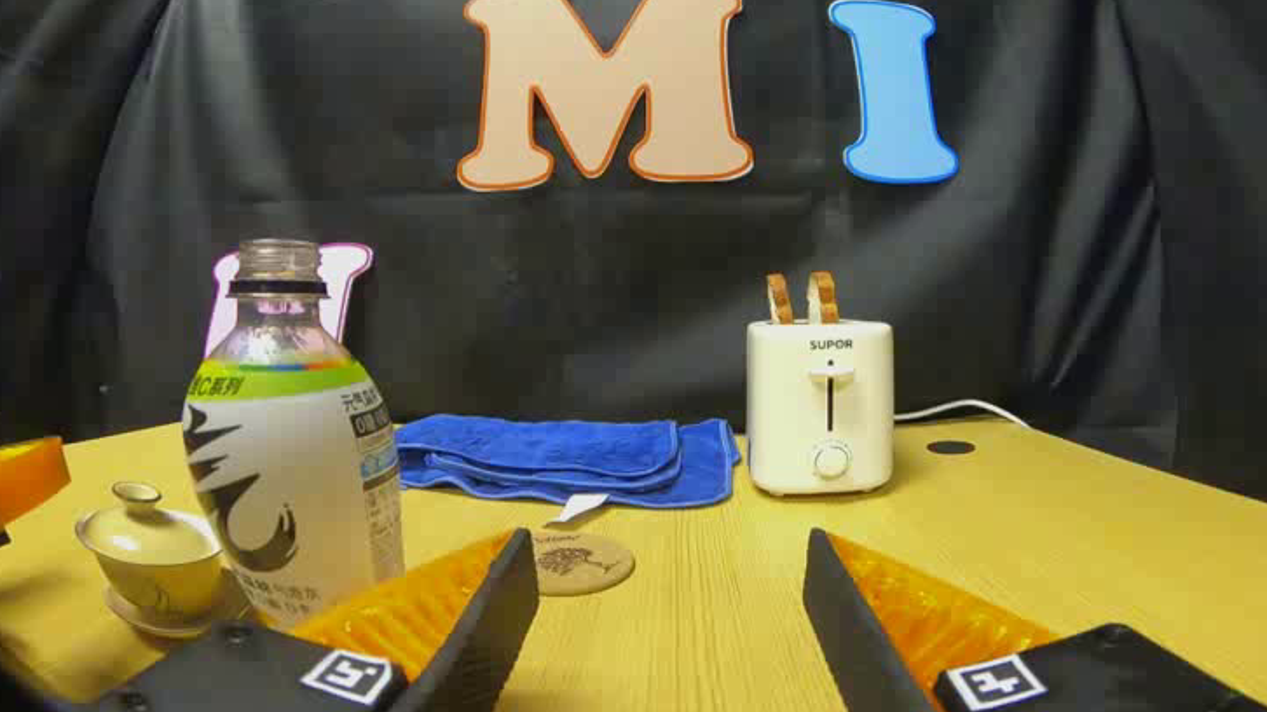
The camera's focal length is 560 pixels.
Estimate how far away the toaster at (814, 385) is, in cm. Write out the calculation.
True size: about 12.7 cm
Edge pixels: (747, 385), (894, 385)
Size in the image = 894 - 747 = 147 px
Depth = focal length * true size / size in the image = 560 * 12.7 / 147 = 48.4 cm
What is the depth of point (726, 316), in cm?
70.9
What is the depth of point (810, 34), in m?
0.681
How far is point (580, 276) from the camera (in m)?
0.702
